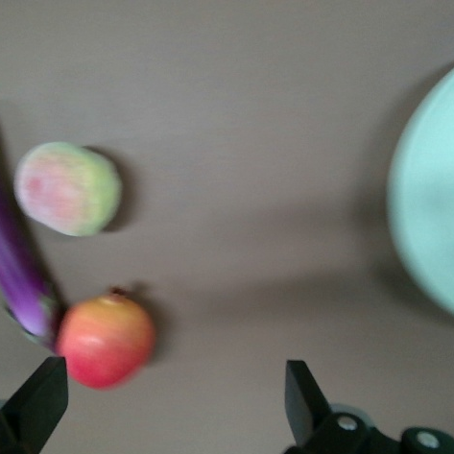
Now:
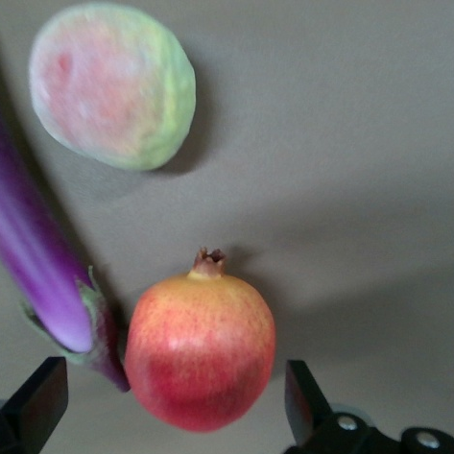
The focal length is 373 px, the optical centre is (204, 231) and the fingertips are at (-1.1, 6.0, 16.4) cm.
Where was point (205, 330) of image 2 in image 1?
[105, 335]
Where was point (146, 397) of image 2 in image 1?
[70, 369]
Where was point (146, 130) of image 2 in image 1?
[81, 223]
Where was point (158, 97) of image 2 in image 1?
[89, 207]
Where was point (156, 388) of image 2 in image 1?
[75, 364]
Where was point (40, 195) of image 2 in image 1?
[22, 235]
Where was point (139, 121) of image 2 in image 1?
[78, 219]
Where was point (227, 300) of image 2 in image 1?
[121, 320]
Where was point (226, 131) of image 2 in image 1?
[141, 210]
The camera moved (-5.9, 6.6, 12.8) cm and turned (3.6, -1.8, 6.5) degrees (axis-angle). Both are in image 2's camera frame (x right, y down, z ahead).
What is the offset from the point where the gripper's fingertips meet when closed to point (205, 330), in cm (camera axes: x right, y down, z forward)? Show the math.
Same point in image 1: (105, 335)
Lens distortion: small
Without the rotation = (105, 335) rotated by (-3.6, 1.8, -6.5) degrees = (129, 370)
Disparity in x = 129 - 205 = -76 px
Pixels from centre = 129 - 204 = -75 px
Depth = (focal length * move right - pixels from centre * move ahead) / disparity = (373 * (-5.9) - (-75) * 12.8) / (-76) = (-2200.7 - (-960)) / (-76) = -1240.7 / (-76) = 16.3 cm
Right of the camera = (x - centre x) * depth / focal length = (205 - 204) * 16.3 / 373 = 0.0 cm
Down from the camera = (y - centre y) * depth / focal length = (330 - 231) * 16.3 / 373 = 4.3 cm
Offset = (right, down, depth) - fingertips = (0.0, 4.3, 16.3) - (-1.1, 6.0, 16.4) = (1.1, -1.7, -0.1) cm
Between the fingers? maybe
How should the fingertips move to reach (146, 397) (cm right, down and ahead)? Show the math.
Same point in image 1: (70, 369)
Lens distortion: small
Without the rotation = (70, 369) rotated by (-3.6, 1.8, -6.5) degrees = (98, 409)
Disparity in x = 98 - 146 = -48 px
Pixels from centre = 98 - 204 = -106 px
Depth = (focal length * move right - pixels from centre * move ahead) / disparity = (373 * (-5.9) - (-106) * 12.8) / (-48) = (-2200.7 - (-1356.8)) / (-48) = -843.9 / (-48) = 17.6 cm
Right of the camera = (x - centre x) * depth / focal length = (146 - 204) * 17.6 / 373 = -2.7 cm
Down from the camera = (y - centre y) * depth / focal length = (397 - 231) * 17.6 / 373 = 7.8 cm
Offset = (right, down, depth) - fingertips = (-2.7, 7.8, 17.6) - (-1.1, 6.0, 16.4) = (-1.6, 1.8, 1.2) cm
Between the fingers? no
